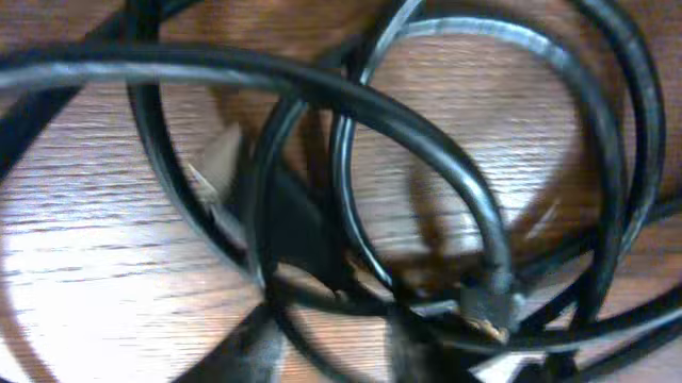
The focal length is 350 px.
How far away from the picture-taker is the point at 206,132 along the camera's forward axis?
0.087 m

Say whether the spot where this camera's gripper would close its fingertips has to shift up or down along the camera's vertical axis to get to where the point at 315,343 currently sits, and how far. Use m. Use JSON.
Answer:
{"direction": "down", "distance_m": 0.019}

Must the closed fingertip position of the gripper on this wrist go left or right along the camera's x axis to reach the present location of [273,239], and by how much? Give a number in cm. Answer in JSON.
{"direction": "left", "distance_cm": 1.7}

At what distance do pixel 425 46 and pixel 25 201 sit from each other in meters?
0.111

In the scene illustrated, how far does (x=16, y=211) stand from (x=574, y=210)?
0.162 metres

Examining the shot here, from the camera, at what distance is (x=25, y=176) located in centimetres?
8.7

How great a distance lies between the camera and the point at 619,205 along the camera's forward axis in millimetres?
100

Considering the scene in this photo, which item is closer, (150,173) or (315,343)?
(150,173)

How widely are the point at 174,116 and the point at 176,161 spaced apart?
0.011m

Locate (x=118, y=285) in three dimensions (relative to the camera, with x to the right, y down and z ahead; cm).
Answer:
(-6.8, 2.8, 10.4)

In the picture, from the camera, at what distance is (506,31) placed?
0.083m

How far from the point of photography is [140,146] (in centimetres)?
8.7

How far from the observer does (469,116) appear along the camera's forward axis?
0.303 ft

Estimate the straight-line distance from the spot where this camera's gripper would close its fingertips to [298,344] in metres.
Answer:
0.026

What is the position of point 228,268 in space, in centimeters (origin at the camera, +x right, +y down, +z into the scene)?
(-3.5, 2.3, 10.6)

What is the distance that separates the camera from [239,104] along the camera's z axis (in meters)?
0.085

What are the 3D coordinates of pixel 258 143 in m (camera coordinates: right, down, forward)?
(-0.020, -0.011, 0.081)

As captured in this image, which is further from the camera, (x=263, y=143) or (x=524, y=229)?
(x=524, y=229)

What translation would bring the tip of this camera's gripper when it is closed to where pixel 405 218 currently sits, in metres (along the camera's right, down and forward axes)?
(0.020, -0.026, 0.008)

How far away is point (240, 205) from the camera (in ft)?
0.291

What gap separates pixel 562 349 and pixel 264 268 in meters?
0.092

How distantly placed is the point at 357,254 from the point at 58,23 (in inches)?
3.48

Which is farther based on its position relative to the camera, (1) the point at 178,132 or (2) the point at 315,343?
(2) the point at 315,343

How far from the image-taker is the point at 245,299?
11.2cm

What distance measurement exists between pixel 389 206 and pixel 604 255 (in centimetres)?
6.8
